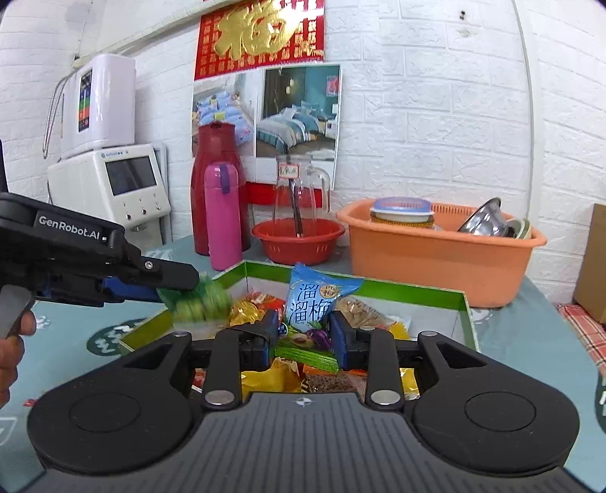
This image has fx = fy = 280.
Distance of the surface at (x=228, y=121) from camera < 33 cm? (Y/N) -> N
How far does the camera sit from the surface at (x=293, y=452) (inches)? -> 1.6
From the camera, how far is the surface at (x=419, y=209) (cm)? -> 39.8
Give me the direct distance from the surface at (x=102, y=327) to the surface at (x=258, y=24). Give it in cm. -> 69.0
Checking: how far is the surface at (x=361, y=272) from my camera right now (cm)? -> 39.3
